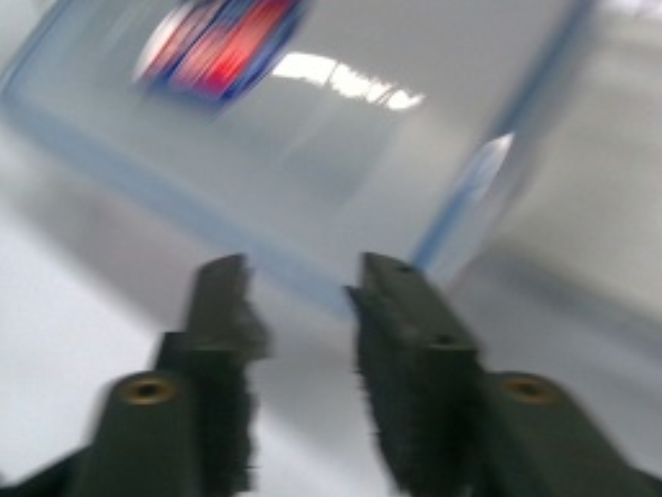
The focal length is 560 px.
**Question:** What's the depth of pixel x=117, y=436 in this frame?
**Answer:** 5.9 cm

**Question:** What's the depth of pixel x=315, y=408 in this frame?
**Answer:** 19.4 cm

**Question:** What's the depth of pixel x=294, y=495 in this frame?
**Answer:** 17.6 cm

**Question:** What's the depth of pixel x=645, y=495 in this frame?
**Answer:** 5.5 cm

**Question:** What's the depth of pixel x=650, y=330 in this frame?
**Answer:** 19.8 cm

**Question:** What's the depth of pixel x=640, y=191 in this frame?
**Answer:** 22.7 cm

